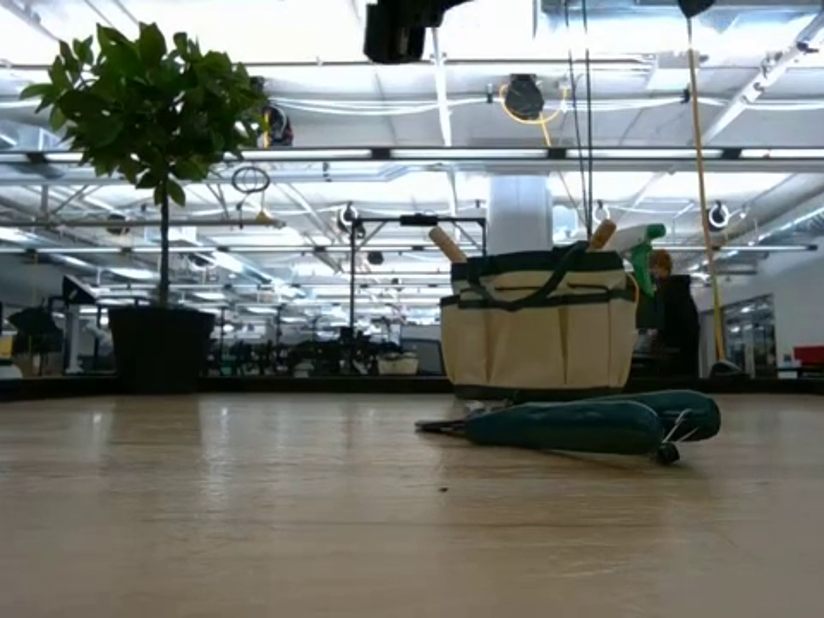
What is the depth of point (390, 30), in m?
0.349
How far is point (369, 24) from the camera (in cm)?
35.2
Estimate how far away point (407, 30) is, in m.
0.374
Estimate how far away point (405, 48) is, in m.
0.380
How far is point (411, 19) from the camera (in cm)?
34.5
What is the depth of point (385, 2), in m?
0.342
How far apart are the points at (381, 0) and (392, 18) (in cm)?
1.1
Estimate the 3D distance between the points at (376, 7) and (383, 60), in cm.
3.0
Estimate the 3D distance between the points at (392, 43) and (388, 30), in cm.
0.8
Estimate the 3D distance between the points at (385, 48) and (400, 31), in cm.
2.8
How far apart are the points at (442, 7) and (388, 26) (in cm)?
5.0
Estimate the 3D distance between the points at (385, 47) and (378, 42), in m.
0.006
